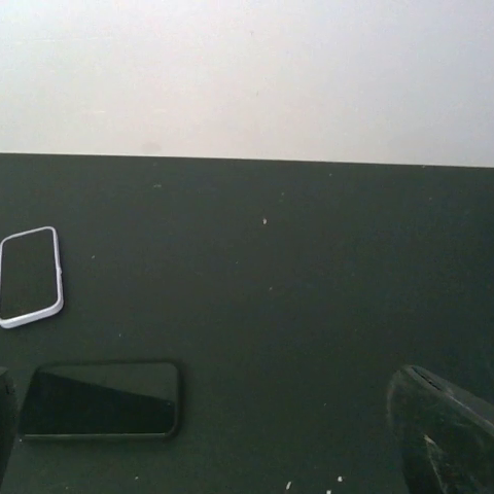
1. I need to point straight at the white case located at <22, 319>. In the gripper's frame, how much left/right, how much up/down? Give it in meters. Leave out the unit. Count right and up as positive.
(-0.200, -0.201)
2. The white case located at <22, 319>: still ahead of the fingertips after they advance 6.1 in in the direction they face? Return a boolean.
true
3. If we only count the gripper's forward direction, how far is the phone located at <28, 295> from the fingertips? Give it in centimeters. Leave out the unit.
33.8
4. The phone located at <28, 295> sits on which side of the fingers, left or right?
left
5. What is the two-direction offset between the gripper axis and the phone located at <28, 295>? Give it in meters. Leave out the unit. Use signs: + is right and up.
(-0.206, -0.193)
